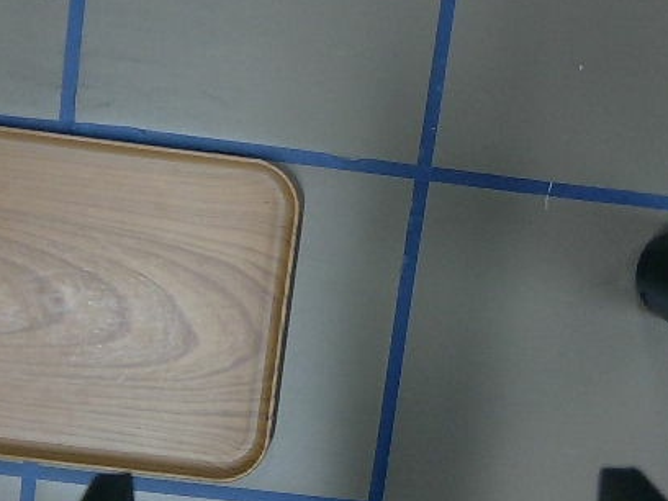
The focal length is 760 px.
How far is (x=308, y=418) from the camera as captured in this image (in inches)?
21.25

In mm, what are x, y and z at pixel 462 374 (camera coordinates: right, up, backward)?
(90, -87, -543)

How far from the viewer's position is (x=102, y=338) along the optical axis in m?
0.521

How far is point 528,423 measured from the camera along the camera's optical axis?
21.69 inches

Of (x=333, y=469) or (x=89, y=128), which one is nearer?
(x=89, y=128)

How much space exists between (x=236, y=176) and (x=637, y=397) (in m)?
0.325

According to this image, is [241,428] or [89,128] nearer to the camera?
[89,128]

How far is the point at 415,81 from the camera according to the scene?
20.20 inches

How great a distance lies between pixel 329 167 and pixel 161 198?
0.117m

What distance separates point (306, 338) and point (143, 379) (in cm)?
11.7

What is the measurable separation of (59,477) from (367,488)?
21.7 cm

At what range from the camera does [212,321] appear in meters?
0.524

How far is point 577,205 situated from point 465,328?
11.5 cm

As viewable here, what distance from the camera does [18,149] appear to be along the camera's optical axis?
500 millimetres

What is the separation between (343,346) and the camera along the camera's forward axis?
534mm

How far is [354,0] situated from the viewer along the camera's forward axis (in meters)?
0.503

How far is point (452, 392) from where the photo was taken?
1.785 feet

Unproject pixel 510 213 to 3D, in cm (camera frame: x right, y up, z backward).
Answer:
(12.2, 2.6, -53.0)

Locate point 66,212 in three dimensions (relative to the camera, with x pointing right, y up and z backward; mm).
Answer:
(-182, 26, -508)

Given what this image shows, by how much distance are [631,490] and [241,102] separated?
411 mm
